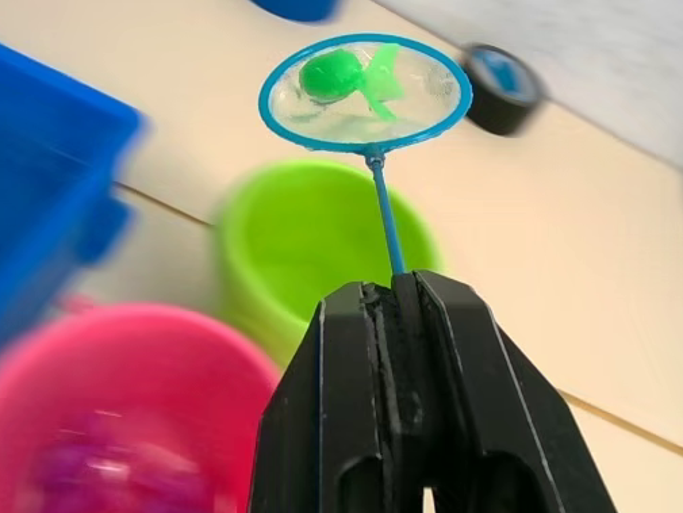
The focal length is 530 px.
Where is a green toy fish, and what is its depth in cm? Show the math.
Pixel: (330, 76)
Opposite edges: (301, 87), (398, 81)
Span in the image = √((398 − 301)² + (87 − 81)²) = 97 px
Real span ≈ 3.7 cm
Distance = focal length × real span / span in the image = 530 × 3.7 / 97 = 20.2 cm
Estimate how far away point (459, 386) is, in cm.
6.4
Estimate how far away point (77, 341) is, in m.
0.194
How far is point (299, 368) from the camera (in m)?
0.068
